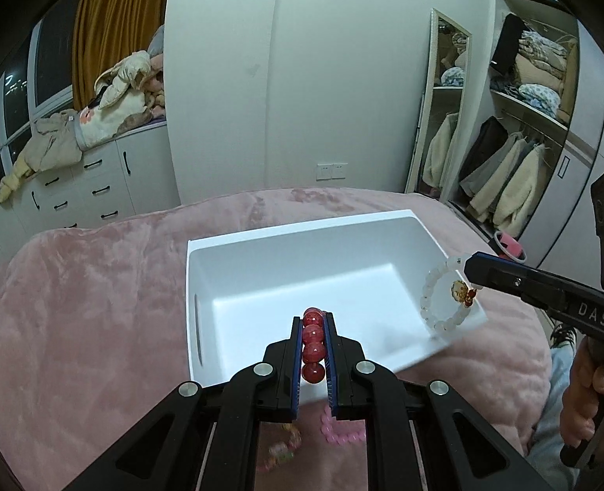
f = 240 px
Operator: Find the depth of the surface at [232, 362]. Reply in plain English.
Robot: Seen from the camera, the surface at [232, 362] lies at a depth of 25 cm.
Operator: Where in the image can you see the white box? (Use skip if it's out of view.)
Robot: [266, 243]
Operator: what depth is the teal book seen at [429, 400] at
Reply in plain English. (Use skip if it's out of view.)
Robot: skip
